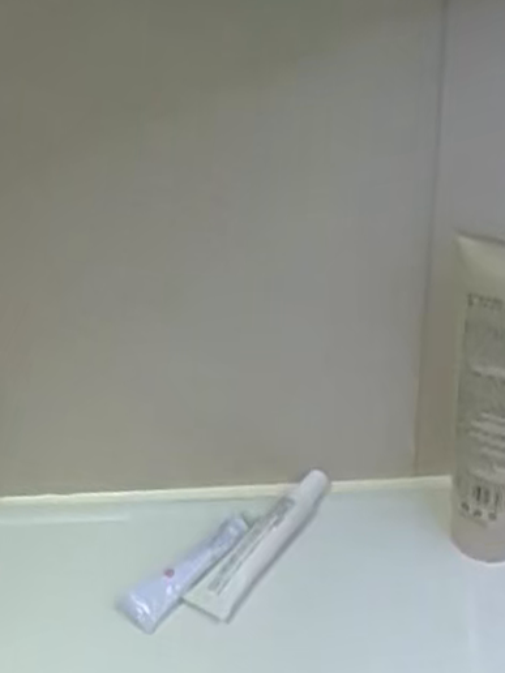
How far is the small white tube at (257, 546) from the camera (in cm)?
62.1
